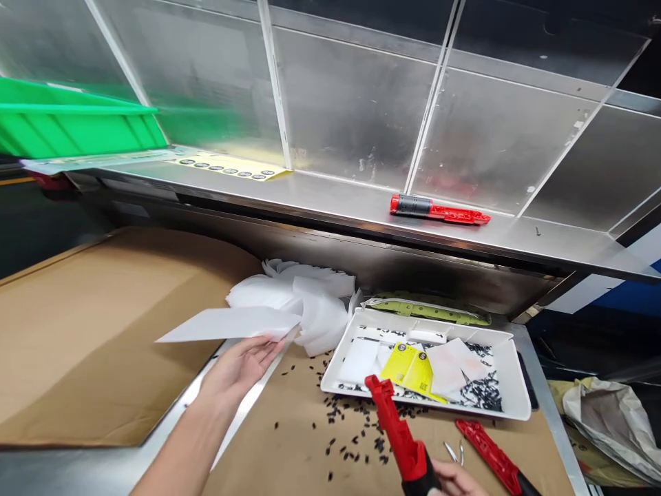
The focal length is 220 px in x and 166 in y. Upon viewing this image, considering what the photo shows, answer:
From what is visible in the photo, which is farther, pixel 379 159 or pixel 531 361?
pixel 531 361

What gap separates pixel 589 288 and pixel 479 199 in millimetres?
475

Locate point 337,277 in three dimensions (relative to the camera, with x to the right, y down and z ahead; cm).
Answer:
(2.2, 10.5, 63.9)

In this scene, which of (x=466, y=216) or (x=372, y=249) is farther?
(x=372, y=249)

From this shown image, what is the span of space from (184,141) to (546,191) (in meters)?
0.646

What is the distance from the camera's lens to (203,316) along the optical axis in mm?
511

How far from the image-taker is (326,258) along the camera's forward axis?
648 mm

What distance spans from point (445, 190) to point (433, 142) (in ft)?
0.327

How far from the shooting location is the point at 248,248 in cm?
72.1

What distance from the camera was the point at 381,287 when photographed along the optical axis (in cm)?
68.5

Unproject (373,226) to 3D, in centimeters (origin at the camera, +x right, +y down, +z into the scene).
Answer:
(5.6, -3.8, 30.5)

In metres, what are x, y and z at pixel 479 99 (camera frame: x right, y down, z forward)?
(0.188, -0.265, 0.249)

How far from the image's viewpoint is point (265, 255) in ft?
2.356

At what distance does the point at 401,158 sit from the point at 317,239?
0.336 m

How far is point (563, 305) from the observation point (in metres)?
0.451

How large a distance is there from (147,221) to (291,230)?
373 mm

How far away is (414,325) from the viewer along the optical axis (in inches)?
19.80

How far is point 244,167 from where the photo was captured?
44.3 cm

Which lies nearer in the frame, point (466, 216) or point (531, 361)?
point (466, 216)

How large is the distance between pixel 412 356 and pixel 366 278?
0.935 feet

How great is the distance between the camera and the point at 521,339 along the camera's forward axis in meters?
0.484
